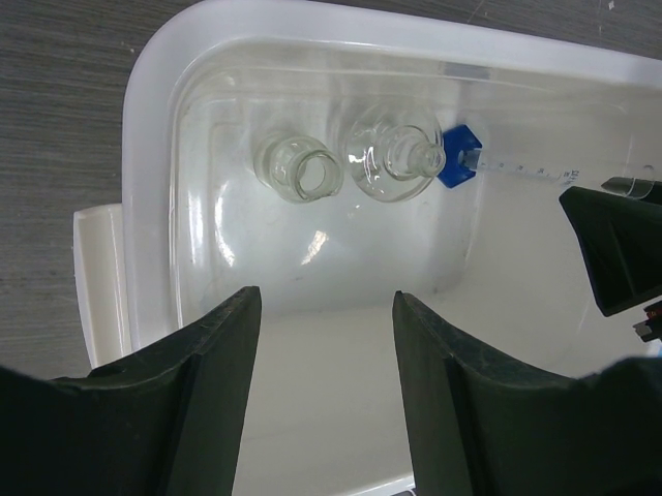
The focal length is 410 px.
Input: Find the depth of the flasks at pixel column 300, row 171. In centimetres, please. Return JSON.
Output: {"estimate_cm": 24.8}
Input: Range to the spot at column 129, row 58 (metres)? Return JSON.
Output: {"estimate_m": 0.264}
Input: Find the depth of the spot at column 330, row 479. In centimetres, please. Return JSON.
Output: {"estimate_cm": 21.5}
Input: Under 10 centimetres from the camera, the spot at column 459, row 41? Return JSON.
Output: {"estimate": false}
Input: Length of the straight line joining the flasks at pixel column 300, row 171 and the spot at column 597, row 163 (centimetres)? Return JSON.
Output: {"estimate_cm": 22.3}
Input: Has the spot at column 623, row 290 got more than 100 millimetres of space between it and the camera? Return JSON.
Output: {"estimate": true}
